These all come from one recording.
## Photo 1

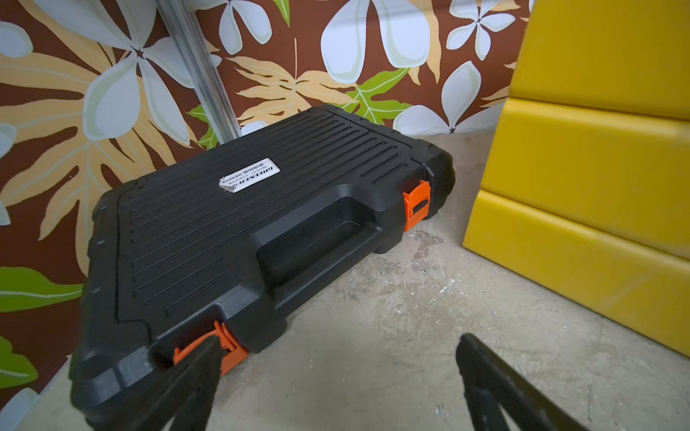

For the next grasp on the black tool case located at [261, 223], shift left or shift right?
left
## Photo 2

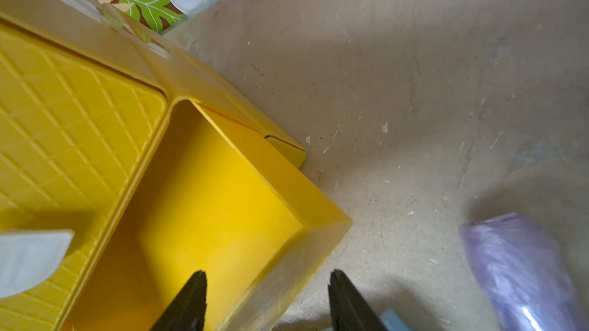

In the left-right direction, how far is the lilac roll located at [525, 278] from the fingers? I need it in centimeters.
12.8 right
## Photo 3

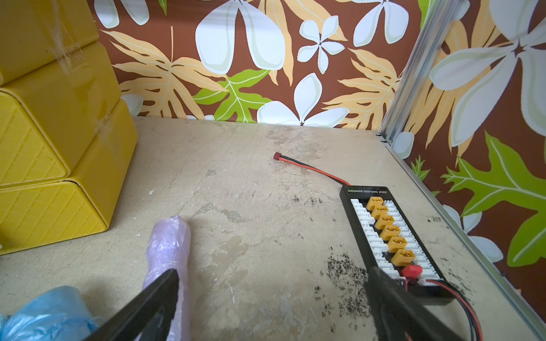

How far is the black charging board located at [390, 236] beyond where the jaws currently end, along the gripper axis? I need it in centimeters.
10.2
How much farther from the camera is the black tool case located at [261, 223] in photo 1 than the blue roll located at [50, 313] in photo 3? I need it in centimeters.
8.4
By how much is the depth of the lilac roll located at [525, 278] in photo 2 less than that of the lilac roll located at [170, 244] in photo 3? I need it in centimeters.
6.5
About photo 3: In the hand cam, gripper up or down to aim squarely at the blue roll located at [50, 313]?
down
